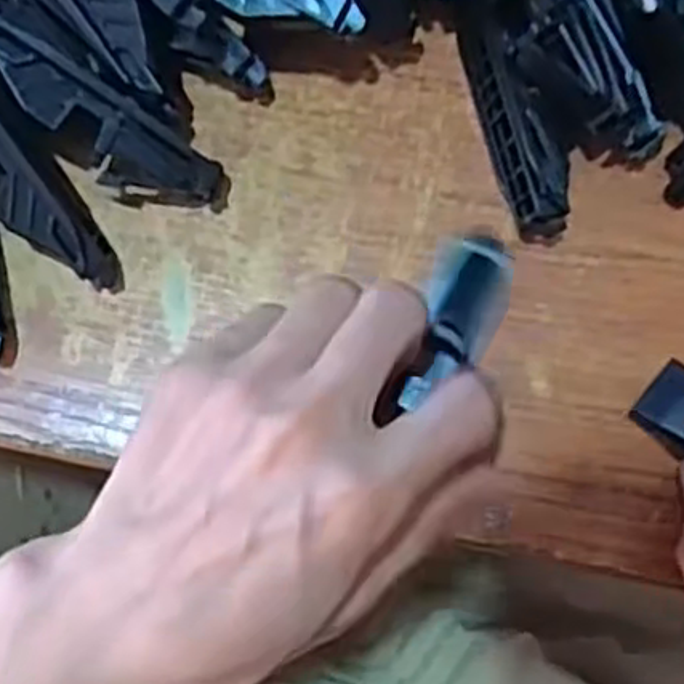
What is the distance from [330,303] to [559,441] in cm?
8.5

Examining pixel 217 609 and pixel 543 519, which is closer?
pixel 217 609

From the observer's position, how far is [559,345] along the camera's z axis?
0.303m

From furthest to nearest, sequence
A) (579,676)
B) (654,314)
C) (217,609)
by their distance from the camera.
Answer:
(579,676) → (654,314) → (217,609)

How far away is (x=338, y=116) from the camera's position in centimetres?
31.2

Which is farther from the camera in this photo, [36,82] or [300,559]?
[36,82]

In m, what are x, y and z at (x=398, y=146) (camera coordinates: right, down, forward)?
(0.015, -0.055, 0.312)

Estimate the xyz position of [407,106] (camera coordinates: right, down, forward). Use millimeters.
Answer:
(18, -67, 313)

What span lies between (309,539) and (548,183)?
0.129 meters

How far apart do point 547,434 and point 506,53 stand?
10.5cm

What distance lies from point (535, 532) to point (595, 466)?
0.025 meters

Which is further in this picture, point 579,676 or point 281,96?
point 579,676

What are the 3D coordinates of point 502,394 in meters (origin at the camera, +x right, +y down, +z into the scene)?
(0.045, 0.016, 0.299)

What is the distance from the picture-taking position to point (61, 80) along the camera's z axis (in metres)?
0.278

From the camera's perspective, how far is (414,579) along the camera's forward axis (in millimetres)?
557

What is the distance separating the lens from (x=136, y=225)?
30.4 centimetres

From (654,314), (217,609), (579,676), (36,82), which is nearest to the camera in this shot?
(217,609)

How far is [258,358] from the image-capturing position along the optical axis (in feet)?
0.807

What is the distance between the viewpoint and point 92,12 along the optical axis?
29.1 centimetres

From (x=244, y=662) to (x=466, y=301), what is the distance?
0.117 m

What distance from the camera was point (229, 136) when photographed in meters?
0.309

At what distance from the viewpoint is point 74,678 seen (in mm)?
226

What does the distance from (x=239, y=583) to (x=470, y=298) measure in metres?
0.109
